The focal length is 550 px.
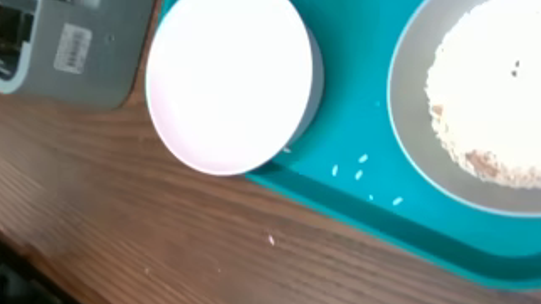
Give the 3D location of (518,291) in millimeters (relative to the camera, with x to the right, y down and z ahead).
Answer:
(129, 75, 315)

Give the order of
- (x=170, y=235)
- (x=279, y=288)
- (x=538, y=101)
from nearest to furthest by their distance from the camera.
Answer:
(x=538, y=101) → (x=279, y=288) → (x=170, y=235)

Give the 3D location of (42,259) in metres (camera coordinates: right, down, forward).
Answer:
(-0.223, 0.105, 0.500)

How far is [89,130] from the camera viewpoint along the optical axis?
0.465 metres

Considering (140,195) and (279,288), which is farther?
(140,195)

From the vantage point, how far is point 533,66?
0.303 m

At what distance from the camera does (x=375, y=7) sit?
1.138 feet

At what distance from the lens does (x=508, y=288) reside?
30.3cm

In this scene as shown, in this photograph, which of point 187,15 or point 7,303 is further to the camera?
point 7,303

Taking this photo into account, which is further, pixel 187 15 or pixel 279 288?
pixel 279 288

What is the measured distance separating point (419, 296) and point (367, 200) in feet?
0.209

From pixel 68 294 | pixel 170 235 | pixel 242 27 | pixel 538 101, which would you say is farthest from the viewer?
pixel 68 294

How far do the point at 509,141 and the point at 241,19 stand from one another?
16.4cm

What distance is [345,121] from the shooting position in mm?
355

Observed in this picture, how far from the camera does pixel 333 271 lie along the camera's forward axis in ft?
1.189

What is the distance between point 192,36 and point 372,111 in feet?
0.405

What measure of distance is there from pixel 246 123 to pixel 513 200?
0.503 feet

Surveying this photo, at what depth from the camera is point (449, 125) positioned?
31.3cm

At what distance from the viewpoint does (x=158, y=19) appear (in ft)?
1.343

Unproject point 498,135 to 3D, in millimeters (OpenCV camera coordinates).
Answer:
(113, -7, 306)

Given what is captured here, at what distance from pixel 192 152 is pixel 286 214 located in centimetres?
7.7

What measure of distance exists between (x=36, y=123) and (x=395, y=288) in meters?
0.356

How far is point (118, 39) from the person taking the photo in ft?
1.347
